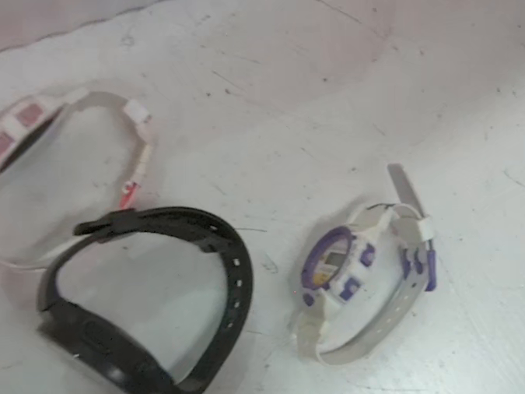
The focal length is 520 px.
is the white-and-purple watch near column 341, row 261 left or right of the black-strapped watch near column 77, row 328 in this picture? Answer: right
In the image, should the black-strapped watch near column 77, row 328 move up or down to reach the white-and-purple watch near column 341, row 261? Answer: up
